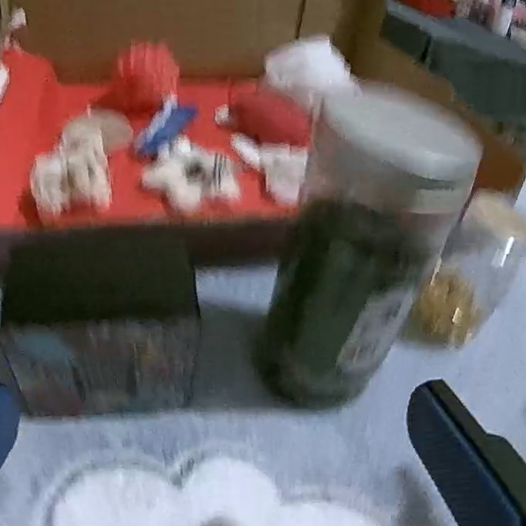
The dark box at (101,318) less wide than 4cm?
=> nope
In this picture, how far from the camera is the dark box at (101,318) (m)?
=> ~0.133m
